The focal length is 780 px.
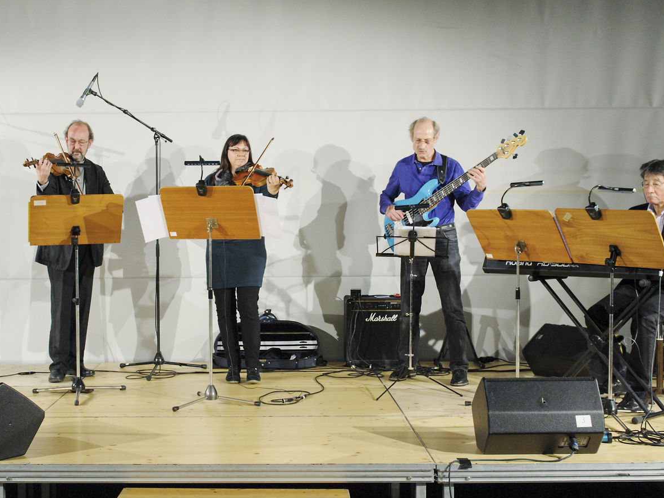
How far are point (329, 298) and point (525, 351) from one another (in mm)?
1556

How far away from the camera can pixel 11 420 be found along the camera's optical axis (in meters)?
3.21

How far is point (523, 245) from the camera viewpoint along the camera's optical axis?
4.11 meters

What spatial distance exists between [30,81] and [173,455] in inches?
149

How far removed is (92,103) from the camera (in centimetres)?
598

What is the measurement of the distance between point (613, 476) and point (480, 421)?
576 mm

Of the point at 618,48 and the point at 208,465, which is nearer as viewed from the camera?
the point at 208,465

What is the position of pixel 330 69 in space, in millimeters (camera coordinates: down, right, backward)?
(-1410, -18, -6117)

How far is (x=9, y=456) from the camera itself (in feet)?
10.6

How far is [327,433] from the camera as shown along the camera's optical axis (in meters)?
3.78

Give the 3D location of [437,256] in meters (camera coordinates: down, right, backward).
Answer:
(0.05, 0.68, -5.17)

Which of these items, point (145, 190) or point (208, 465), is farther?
point (145, 190)

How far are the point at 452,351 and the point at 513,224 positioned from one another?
4.49 ft

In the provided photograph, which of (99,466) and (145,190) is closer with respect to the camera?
(99,466)

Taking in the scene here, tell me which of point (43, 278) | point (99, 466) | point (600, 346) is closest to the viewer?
point (99, 466)

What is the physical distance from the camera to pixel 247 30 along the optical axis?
6.06m

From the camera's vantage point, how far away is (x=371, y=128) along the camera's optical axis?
6.16 m

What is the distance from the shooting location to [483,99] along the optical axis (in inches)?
245

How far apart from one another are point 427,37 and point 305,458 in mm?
3902

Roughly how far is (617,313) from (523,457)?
1443 millimetres

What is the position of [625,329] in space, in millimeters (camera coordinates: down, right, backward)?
(652, 2354, -6541)

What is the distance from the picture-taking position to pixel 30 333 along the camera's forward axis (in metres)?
5.98

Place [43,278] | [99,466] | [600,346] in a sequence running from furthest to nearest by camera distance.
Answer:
[43,278]
[600,346]
[99,466]
